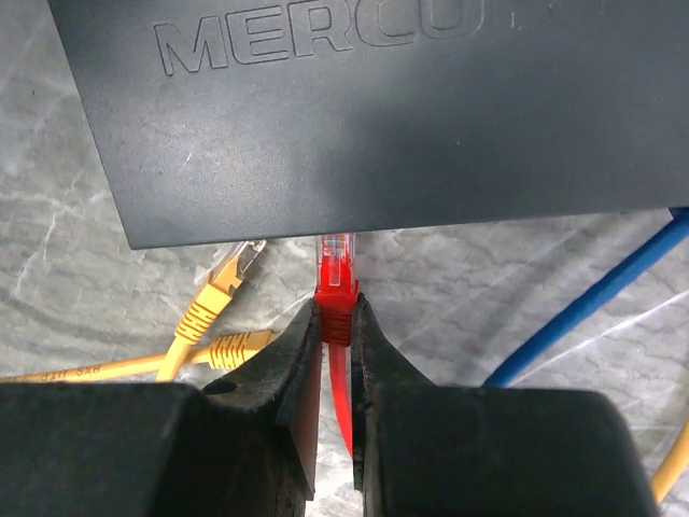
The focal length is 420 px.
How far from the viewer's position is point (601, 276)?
138 mm

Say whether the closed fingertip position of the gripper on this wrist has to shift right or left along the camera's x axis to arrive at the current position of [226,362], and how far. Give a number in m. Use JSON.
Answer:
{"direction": "left", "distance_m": 0.040}

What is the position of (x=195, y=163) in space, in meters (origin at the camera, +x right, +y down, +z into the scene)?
(-0.043, -0.026, 0.117)

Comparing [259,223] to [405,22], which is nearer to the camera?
[405,22]

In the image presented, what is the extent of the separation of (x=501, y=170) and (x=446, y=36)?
0.035 meters

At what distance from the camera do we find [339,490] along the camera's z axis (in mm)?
71

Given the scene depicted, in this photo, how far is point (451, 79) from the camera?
0.102 m

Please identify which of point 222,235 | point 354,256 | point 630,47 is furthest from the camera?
point 354,256

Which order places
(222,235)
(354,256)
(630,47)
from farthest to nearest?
(354,256)
(222,235)
(630,47)

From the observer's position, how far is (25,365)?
0.180m

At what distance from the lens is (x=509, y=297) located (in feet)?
0.474

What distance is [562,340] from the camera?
0.149 metres

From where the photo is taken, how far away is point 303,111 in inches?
4.30

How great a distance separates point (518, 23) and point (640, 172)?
4.6 centimetres

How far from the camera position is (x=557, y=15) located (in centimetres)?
9.1

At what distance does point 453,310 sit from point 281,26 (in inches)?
4.04

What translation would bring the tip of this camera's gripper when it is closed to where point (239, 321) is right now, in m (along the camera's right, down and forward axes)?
(-0.037, 0.006, 0.010)

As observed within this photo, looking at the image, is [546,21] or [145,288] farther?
[145,288]

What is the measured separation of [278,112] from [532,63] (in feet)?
0.205

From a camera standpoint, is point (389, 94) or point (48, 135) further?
point (48, 135)

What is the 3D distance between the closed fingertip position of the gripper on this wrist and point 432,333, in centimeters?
3.6

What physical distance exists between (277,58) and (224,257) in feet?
0.232

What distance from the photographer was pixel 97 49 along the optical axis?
0.109m

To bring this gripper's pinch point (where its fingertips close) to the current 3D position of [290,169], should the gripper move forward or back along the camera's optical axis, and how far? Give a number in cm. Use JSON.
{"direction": "back", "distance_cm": 3.4}

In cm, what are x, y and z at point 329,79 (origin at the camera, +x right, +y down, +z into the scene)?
(-0.6, -4.4, 10.6)

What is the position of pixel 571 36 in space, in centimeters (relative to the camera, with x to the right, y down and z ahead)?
(4.8, -4.8, 9.2)

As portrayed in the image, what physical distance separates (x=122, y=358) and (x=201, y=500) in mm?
161
